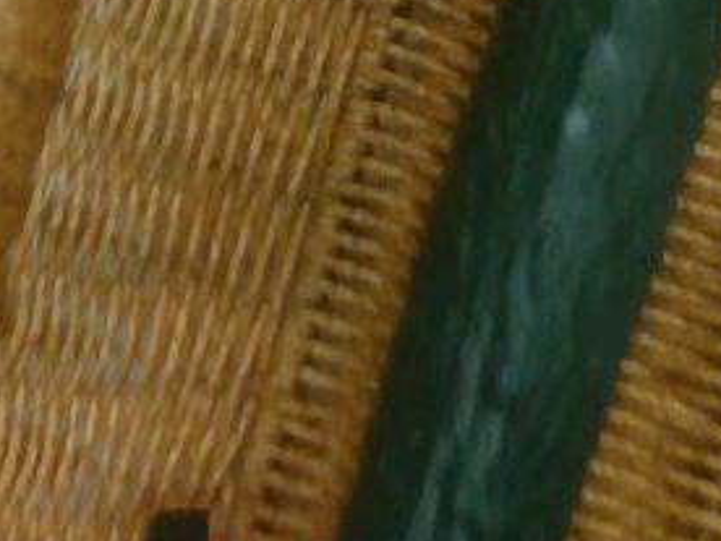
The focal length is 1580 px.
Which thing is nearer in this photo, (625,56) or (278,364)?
(625,56)

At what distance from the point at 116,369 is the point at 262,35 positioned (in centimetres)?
6.9

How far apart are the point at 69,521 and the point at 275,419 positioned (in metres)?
0.042

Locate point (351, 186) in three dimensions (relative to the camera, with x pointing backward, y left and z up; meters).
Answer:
(-0.299, 0.002, 0.016)

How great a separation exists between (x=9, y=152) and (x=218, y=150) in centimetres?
4.1

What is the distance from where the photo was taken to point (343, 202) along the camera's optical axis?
30.0 cm

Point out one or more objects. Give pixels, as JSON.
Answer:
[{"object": "cucumber", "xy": [549, 278]}]

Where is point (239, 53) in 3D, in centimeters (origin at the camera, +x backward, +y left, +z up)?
(-29.6, 2.3, 4.1)

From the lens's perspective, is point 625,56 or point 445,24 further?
point 445,24

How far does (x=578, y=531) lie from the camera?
0.918ft

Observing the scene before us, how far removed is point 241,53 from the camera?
296mm

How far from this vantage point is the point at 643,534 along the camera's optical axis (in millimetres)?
277

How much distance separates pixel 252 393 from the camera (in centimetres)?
29.8

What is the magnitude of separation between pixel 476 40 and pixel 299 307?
60mm

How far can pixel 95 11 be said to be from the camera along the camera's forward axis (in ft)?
0.923

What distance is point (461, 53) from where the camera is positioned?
296 mm

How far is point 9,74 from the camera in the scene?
0.888 feet
